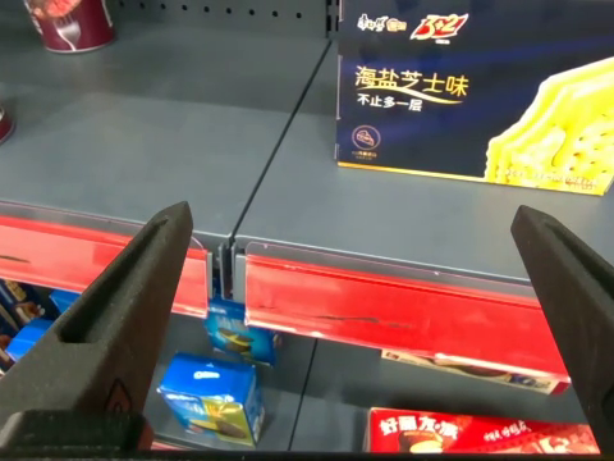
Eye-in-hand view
Answer this for the image: the point at 207,412 closer to the camera than the point at 583,217? Return a boolean.
=> false
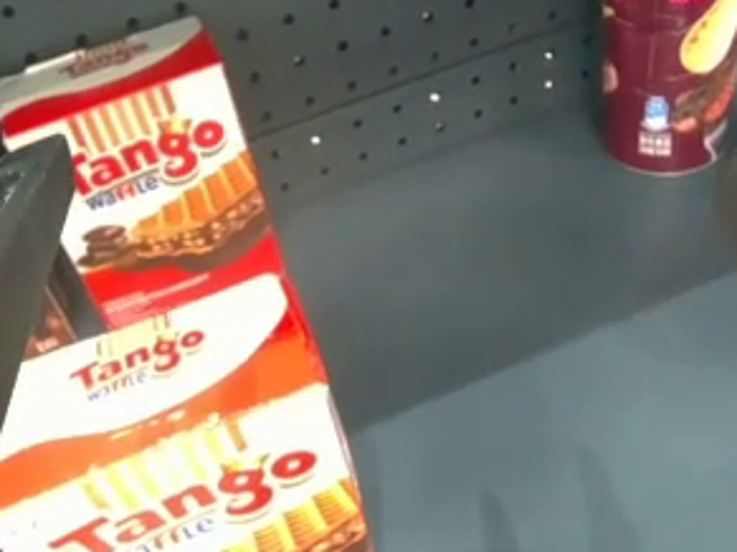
Answer this for the image: the point at 520,143 closer to the camera than the point at 680,51? Return a boolean.
=> false
